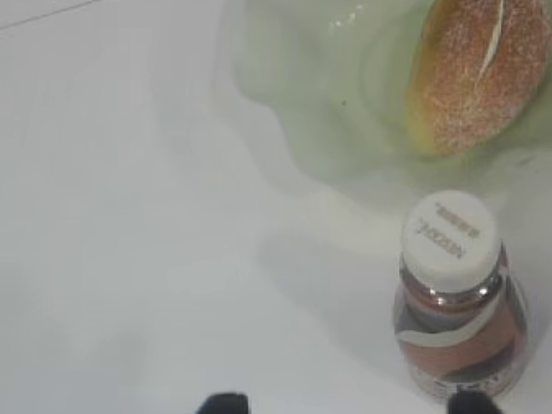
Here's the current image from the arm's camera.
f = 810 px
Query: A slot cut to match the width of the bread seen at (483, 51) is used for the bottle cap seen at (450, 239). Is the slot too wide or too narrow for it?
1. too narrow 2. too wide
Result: 2
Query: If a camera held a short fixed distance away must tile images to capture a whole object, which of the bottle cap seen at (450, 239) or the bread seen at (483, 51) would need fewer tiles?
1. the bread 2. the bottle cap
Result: 2
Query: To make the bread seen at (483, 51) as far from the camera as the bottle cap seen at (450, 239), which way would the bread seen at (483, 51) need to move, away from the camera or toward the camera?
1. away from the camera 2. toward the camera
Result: 2
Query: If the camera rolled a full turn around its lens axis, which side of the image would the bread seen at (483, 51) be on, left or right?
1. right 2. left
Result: 1
